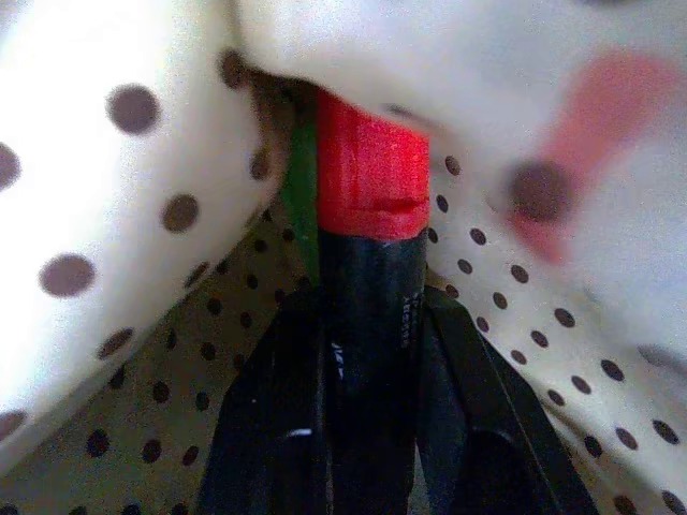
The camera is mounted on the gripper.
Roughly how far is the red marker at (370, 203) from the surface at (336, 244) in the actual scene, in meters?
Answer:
approx 0.009 m
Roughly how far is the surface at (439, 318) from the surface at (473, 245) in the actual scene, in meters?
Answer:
approx 0.028 m
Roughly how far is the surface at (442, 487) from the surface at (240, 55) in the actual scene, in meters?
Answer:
approx 0.071 m
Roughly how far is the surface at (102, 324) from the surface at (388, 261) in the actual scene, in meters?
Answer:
approx 0.044 m
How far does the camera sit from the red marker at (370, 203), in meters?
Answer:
Roughly 0.067 m.
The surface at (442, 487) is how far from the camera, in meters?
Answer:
Looks like 0.065 m.
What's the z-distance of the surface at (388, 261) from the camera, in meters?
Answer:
Close to 0.069 m.
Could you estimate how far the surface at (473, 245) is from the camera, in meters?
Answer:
Roughly 0.096 m.
